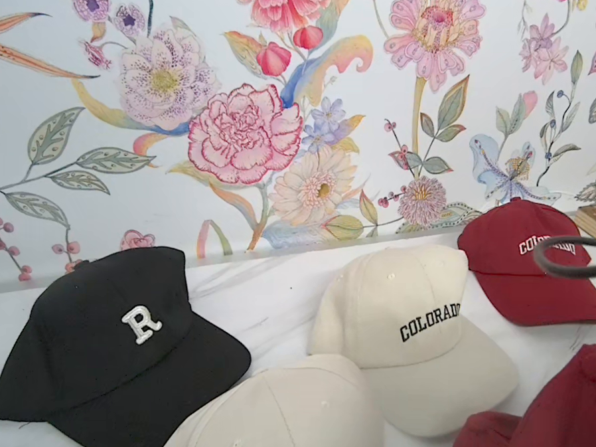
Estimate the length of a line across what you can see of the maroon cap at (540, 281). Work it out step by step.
Actual size ≈ 17.7 cm
Endpoints: (502, 205), (561, 323)
Size in pixels = √((561 − 502)² + (323 − 205)²) = 132 px
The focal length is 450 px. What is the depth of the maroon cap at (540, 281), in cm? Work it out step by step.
Depth = focal length × actual size ÷ size in pixels = 450 × 17.7 ÷ 132 = 60.3 cm
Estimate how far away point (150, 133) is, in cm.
57.9
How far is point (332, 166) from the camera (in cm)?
68.2
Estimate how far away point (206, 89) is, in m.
0.577
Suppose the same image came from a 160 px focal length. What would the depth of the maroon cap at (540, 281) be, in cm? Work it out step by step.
Depth = focal length × actual size ÷ size in pixels = 160 × 17.7 ÷ 132 = 21.5 cm
